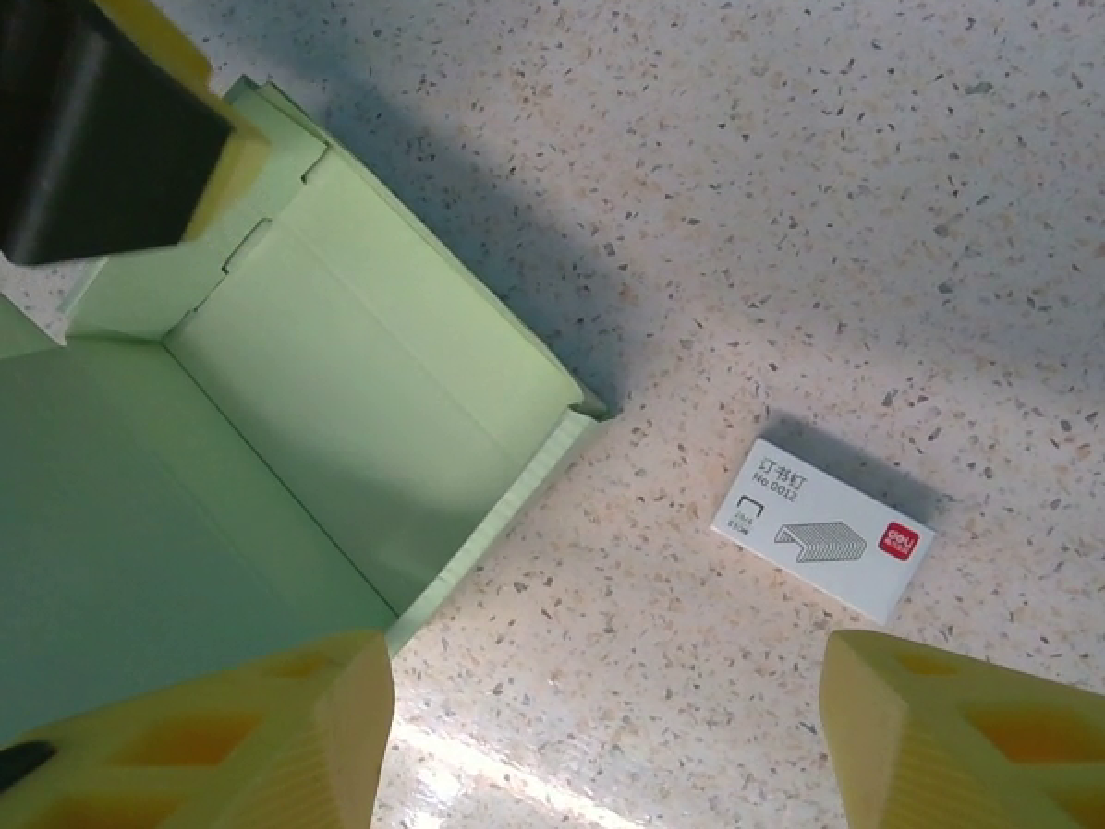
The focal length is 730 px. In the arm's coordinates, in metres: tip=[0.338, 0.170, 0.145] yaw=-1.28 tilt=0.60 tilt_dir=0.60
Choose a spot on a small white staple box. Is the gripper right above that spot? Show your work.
Small white staple box: at (823, 525)
Spot straight below the gripper: (693, 554)
Offset right in the picture: about 0.038 m
Offset up in the picture: about 0.011 m
Picture right, in the arm's axes = (cos(yaw), sin(yaw)) = (cos(-1.28), sin(-1.28)) = (0.287, -0.958)
Picture up, in the arm's axes = (-sin(yaw), cos(yaw)) = (0.958, 0.287)
Move = offset right * picture right + offset up * picture up = 0.038 * (0.287, -0.958) + 0.011 * (0.958, 0.287) = (0.021, -0.033) m
New position = tip + move = (0.338, 0.170) + (0.021, -0.033) = (0.359, 0.137) m
Distance to move = sqrt(0.021^2 + (-0.033)^2) = 0.039 m
Lined up (within 0.02 m)? 0.039 >= 0.02, so no
